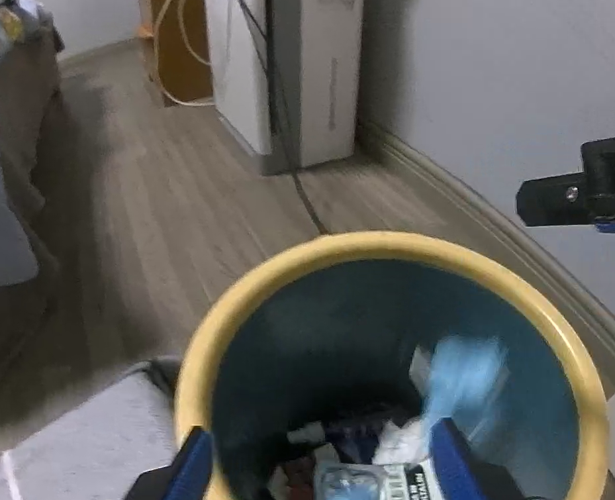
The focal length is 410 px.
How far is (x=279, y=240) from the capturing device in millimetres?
738

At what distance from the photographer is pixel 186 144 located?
107.0cm

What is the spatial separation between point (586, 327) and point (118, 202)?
962 millimetres

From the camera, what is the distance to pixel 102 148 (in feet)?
3.646

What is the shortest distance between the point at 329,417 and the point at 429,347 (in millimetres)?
129

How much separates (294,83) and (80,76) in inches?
77.40

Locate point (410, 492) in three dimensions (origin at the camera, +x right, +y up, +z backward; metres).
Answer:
(0.093, -0.216, -0.313)

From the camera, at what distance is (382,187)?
884 millimetres

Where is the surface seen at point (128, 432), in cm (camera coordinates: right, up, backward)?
(-11.4, -10.9, -21.8)

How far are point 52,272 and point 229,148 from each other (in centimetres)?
57.7

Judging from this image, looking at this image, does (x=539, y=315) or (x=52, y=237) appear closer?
(x=539, y=315)

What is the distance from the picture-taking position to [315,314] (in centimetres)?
31.4

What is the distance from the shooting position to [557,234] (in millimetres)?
574

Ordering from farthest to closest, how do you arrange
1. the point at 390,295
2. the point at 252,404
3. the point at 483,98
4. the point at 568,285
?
the point at 483,98, the point at 568,285, the point at 390,295, the point at 252,404

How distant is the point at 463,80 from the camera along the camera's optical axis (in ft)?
2.178

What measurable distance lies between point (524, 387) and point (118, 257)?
0.695 meters

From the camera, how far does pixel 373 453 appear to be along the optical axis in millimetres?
368

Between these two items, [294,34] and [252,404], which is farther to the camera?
[294,34]

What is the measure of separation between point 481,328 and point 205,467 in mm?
268

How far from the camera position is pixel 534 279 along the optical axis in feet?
2.061

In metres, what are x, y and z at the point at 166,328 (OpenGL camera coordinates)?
(-0.214, -0.113, -0.583)

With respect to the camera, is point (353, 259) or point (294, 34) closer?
point (353, 259)

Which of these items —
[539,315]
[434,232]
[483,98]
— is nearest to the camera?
[539,315]
